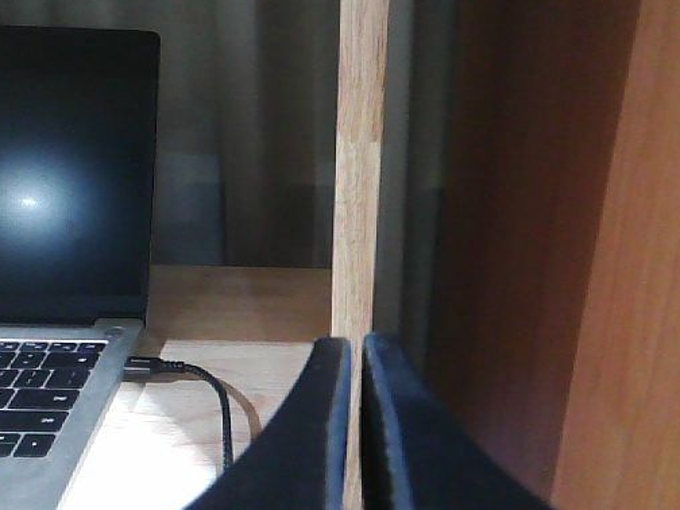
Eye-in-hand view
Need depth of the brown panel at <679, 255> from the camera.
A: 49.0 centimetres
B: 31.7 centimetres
B
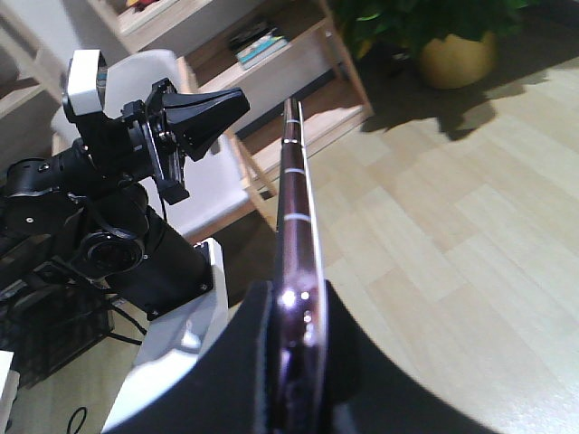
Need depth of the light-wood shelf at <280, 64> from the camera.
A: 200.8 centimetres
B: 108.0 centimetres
A
